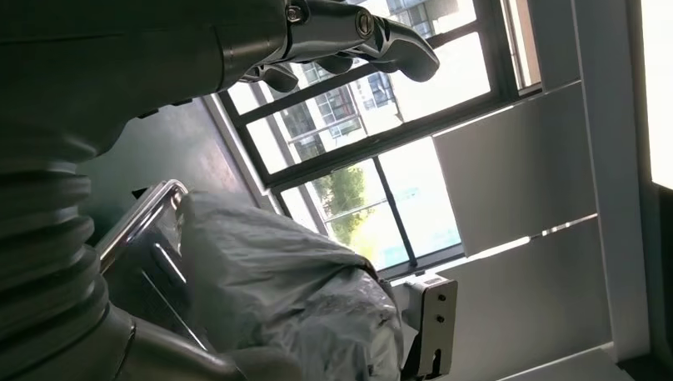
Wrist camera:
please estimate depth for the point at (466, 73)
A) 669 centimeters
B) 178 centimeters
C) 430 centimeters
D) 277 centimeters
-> D) 277 centimeters
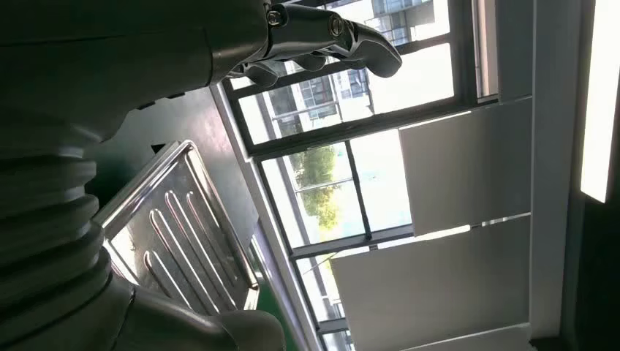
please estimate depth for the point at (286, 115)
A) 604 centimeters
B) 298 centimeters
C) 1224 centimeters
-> B) 298 centimeters
